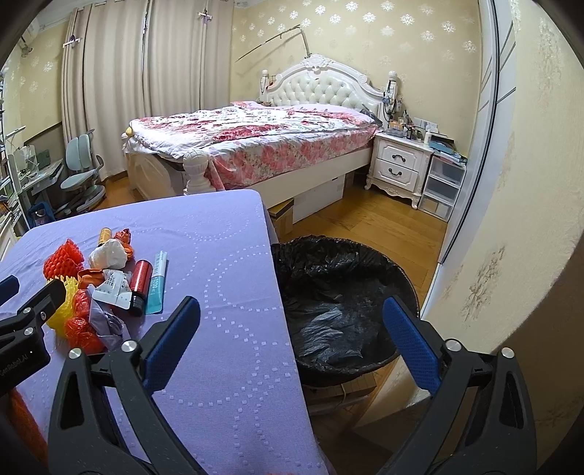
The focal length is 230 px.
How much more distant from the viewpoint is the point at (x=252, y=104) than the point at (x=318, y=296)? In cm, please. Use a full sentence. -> The distance from the camera to the point at (x=252, y=104) exceeds that to the point at (x=318, y=296) by 195.0 centimeters.
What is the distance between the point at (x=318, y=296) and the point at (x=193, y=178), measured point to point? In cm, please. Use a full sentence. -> The real-world distance between the point at (x=318, y=296) and the point at (x=193, y=178) is approximately 61.9 centimeters.
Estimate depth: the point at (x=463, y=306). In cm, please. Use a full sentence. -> From the viewpoint of this photo, the point at (x=463, y=306) is 31.7 centimeters away.
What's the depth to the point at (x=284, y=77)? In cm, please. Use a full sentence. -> From the viewpoint of this photo, the point at (x=284, y=77) is 241.6 centimeters away.
